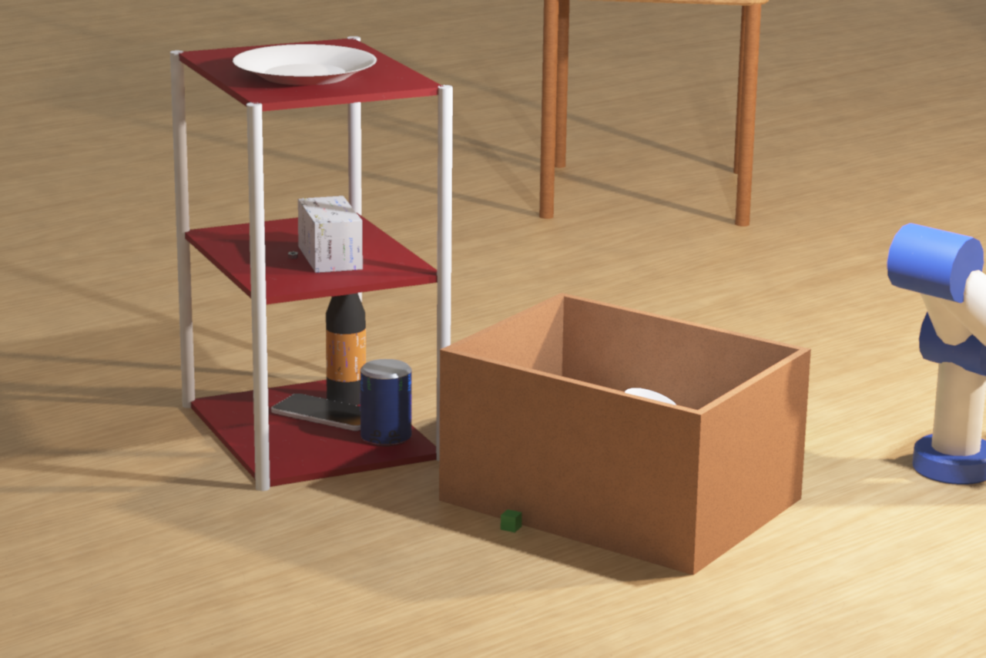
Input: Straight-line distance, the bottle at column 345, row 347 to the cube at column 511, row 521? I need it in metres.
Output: ~0.50 meters
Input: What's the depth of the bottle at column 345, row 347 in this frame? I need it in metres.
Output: ~3.34 meters
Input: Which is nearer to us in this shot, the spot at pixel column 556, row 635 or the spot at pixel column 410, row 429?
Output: The spot at pixel column 556, row 635
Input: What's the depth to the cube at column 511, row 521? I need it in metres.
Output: ~2.97 meters
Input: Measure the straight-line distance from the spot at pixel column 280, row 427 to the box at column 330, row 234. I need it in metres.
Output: ~0.34 meters
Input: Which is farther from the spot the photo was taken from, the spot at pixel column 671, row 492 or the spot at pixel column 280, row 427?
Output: The spot at pixel column 280, row 427
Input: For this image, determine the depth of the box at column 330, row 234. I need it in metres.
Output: ~3.11 meters
